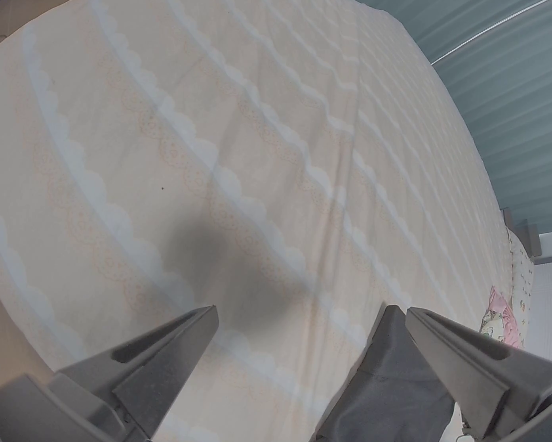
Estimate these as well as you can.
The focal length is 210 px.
Tell me how far into the scene the spot at [315, 40] sits, measured from the camera. Give it in centimetres. Roughly is fine. 24
Tell me how far into the scene the spot at [432, 203] sits, measured from the camera. Give it in centimetres. Roughly is fine. 30
Tell me how far into the scene the spot at [358, 395] sits, measured from the camera. Give it in centimetres. Roughly is fine. 14
Tell me how far into the scene the spot at [240, 251] sits, measured from the camera. Give it in centimetres. Roughly is fine. 14
Tell me how far into the scene the spot at [293, 77] sits, measured from the camera. Give it in centimetres. Roughly is fine. 20
Tell me how far into the scene the spot at [446, 131] sits, measured from the camera. Give it in centimetres. Roughly is fine. 45
From the camera, how far is the spot at [392, 190]? Give it in centimetres. Roughly is fine. 24
